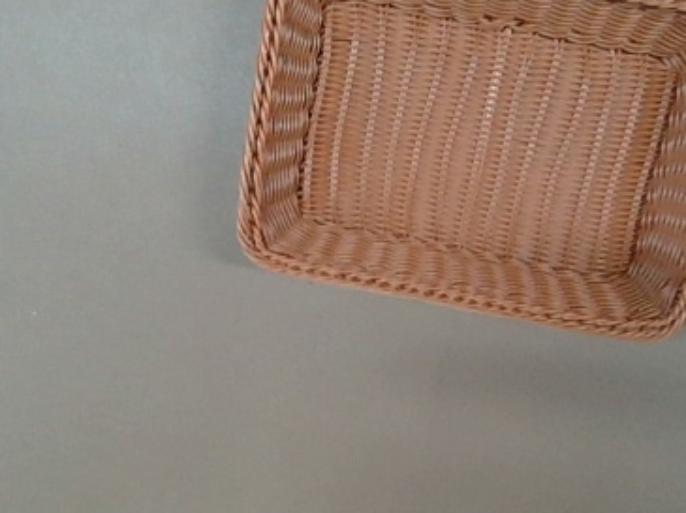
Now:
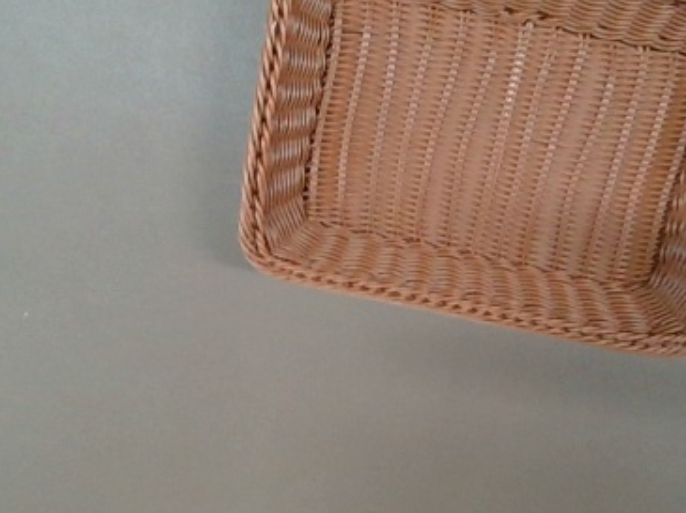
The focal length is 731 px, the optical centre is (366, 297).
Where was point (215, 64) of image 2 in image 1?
[213, 72]
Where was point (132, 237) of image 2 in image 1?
[135, 237]
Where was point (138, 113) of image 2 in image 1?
[140, 119]
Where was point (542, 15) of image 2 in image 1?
[519, 22]
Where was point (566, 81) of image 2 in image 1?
[544, 83]
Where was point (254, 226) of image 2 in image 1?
[251, 222]
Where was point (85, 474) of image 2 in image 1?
[91, 466]
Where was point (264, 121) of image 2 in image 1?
[259, 123]
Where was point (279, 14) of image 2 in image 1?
[272, 22]
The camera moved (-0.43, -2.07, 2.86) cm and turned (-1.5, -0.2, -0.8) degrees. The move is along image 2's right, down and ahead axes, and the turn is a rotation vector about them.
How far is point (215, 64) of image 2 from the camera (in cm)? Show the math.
In image 1: (213, 72)
Lens distortion: small
With the camera's turn undone = (213, 72) rotated by (1.5, 0.2, 0.8) degrees = (218, 49)
Shift in y = 49 − 64 = -15 px
Pixels from centre = 49 − 297 = -248 px
Depth = (focal length × move down − pixels from centre × move ahead) ÷ shift = (731 × (-2.07) − (-248) × 2.86) ÷ (-15) = (-1513.17 − (-709.28)) ÷ (-15) = -803.89 ÷ (-15) = 53.6 cm
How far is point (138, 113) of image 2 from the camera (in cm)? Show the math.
In image 1: (140, 119)
Lens distortion: small
With the camera's turn undone = (140, 119) rotated by (1.5, 0.2, 0.8) degrees = (144, 96)
Shift in y = 96 − 113 = -17 px
Pixels from centre = 96 − 297 = -201 px
Depth = (focal length × move down − pixels from centre × move ahead) ÷ shift = (731 × (-2.07) − (-201) × 2.86) ÷ (-17) = (-1513.17 − (-574.86)) ÷ (-17) = -938.31 ÷ (-17) = 55.2 cm
